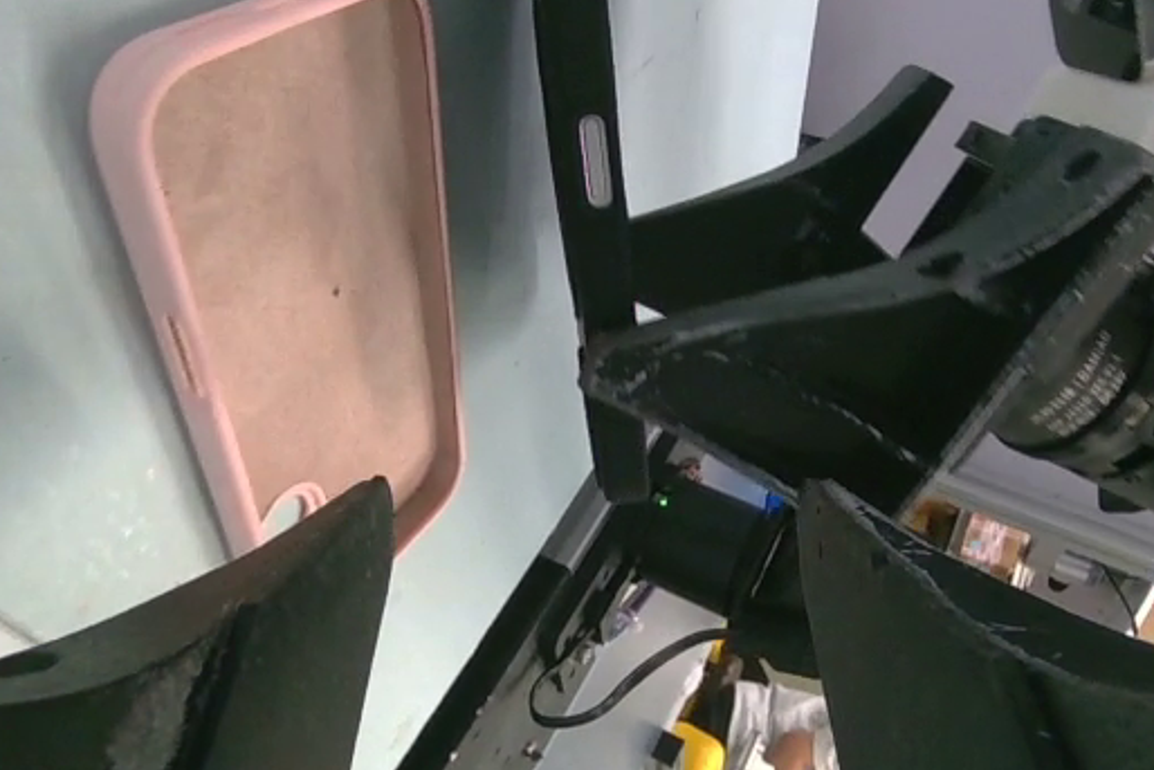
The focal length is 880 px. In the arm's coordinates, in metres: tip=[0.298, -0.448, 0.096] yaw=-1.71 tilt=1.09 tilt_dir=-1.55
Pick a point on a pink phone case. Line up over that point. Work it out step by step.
Pink phone case: pixel (268, 129)
Spot straight below the gripper: (248, 362)
Error right in the image ≈ 0.019 m
Error up in the image ≈ 0.042 m
Image right, in the arm's axes = (cos(yaw), sin(yaw)) = (cos(-1.71), sin(-1.71)) = (-0.139, -0.990)
Image up, in the arm's axes = (-sin(yaw), cos(yaw)) = (0.990, -0.139)
Move = error right × image right + error up × image up = 0.019 × (-0.139, -0.990) + 0.042 × (0.990, -0.139) = (0.039, -0.025) m
New position = tip + move = (0.298, -0.448) + (0.039, -0.025) = (0.337, -0.473) m
Distance to move = √(0.039² + (-0.025)²) = 0.046 m
Lined up before the move (within 0.02 m)? 0.046 ≥ 0.02, so no
